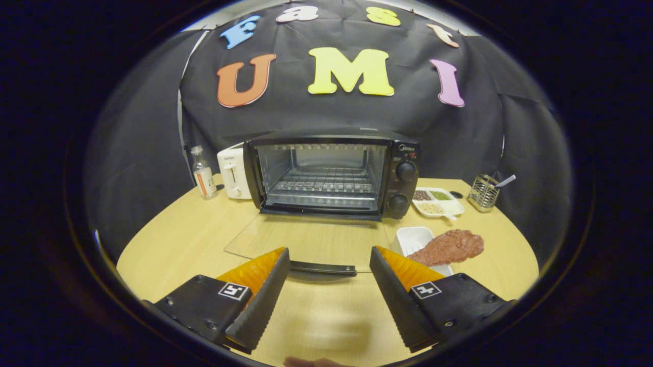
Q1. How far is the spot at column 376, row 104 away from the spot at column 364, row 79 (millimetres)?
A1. Close to 140 mm.

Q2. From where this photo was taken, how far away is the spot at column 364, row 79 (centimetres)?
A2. Somewhere near 51.5 cm.

